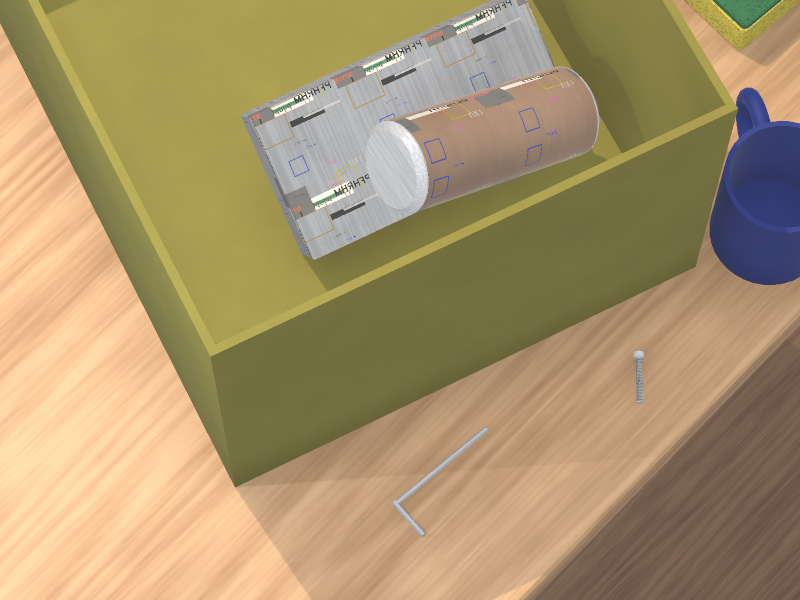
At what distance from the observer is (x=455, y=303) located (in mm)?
1485

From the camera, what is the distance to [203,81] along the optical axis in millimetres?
1673

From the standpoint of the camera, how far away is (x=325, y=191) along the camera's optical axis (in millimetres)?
1595

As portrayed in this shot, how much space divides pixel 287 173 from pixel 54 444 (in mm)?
205

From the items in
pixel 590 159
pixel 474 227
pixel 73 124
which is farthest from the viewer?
pixel 590 159

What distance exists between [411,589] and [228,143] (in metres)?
0.294

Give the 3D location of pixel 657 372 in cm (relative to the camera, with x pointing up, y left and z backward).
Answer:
(-4.2, -14.9, -161.0)

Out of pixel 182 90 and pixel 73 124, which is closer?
pixel 73 124

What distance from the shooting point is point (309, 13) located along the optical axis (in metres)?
1.689

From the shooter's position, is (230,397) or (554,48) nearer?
(230,397)

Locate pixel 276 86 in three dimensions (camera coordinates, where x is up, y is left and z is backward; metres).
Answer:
(0.128, 0.074, -1.672)

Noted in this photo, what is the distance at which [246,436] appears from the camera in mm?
1514

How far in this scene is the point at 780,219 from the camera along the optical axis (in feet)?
5.379

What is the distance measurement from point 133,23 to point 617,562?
3.210 feet

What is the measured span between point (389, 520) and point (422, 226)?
0.180 meters

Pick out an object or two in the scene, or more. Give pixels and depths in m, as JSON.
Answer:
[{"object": "mug", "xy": [763, 194], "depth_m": 1.645}, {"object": "can", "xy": [481, 139], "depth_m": 1.528}]

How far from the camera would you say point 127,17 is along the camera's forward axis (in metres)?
1.688

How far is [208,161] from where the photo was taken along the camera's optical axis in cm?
165.4
